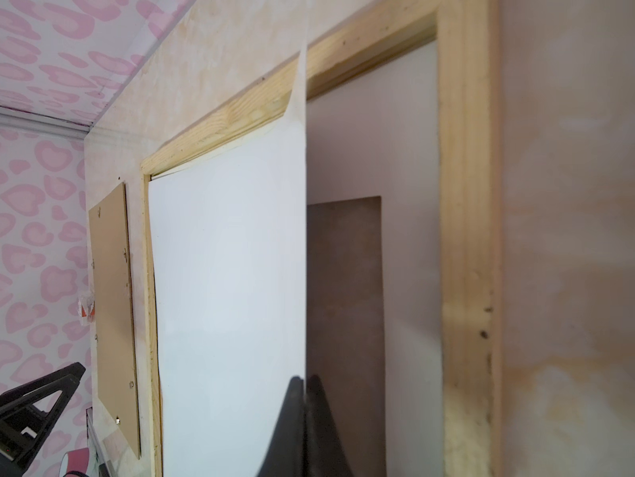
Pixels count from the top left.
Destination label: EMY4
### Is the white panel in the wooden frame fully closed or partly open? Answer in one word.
Open

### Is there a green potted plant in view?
No, there isn't.

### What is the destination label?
The destination label is EMY4.

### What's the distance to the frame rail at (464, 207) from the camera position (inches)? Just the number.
3.5

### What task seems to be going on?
The gripper seems to be sliding or moving a white panel in a wooden frame.

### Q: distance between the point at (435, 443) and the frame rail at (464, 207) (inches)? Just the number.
3.7

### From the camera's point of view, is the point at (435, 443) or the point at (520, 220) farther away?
point at (435, 443)

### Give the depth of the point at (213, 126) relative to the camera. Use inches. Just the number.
7.2

